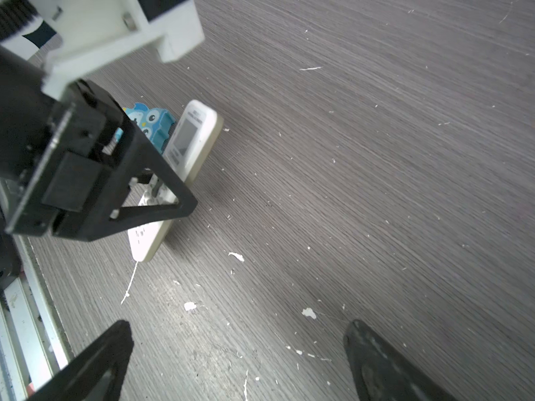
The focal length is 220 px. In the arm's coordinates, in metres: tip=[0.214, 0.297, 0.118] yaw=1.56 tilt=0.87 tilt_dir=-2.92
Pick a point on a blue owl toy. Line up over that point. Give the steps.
Blue owl toy: pixel (155, 120)
Spot straight below the gripper: (270, 314)
Error right in the image ≈ -0.121 m
Error up in the image ≈ 0.194 m
Image right, in the arm's axes = (cos(yaw), sin(yaw)) = (cos(1.56), sin(1.56)) = (0.011, 1.000)
Image up, in the arm's axes = (-sin(yaw), cos(yaw)) = (-1.000, 0.011)
Move = error right × image right + error up × image up = -0.121 × (0.011, 1.000) + 0.194 × (-1.000, 0.011) = (-0.195, -0.119) m
Target = tip + move = (0.214, 0.297) + (-0.195, -0.119) = (0.019, 0.178) m
Distance to move = √((-0.195)² + (-0.119)²) = 0.228 m
Lined up before moving (within 0.02 m)? 0.228 ≥ 0.02, so no
